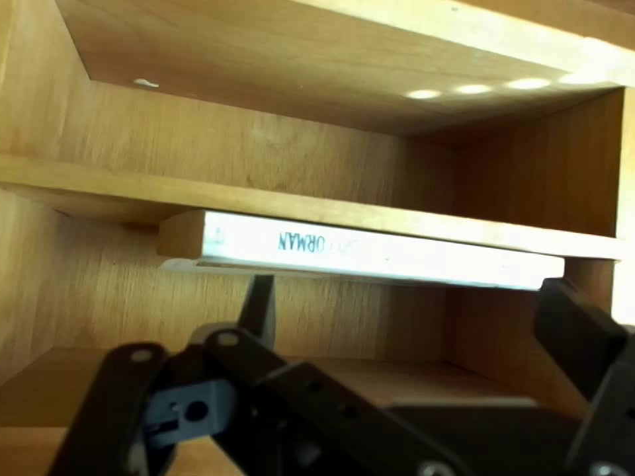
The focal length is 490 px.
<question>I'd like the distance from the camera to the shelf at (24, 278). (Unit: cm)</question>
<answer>Approximately 20.5 cm.</answer>
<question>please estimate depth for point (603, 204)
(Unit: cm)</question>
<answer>That's 23.8 cm.</answer>
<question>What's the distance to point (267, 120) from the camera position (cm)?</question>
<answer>Around 32.3 cm.</answer>
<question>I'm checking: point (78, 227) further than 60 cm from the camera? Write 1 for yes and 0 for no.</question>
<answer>0</answer>
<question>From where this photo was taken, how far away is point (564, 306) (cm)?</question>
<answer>Point (564, 306) sits about 14.2 cm away.</answer>
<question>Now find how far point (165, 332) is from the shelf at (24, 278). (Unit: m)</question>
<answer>The distance is about 0.107 m.</answer>
